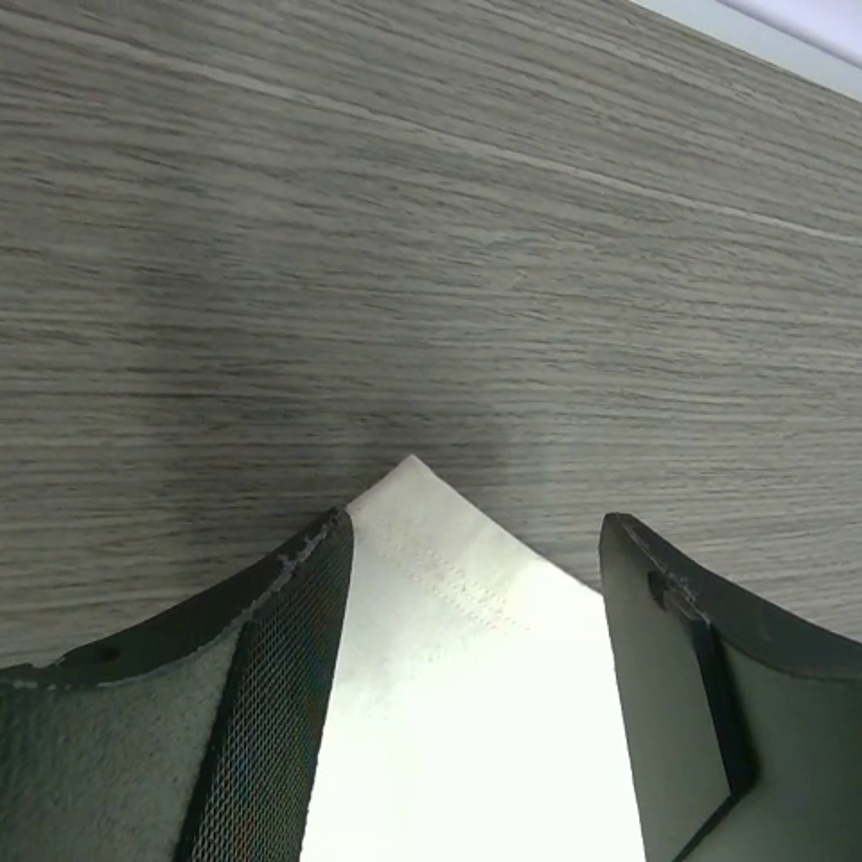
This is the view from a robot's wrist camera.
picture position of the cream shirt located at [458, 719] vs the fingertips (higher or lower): Lower.
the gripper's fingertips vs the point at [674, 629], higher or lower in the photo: Higher.
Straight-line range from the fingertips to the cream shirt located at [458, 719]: 5.9 centimetres.
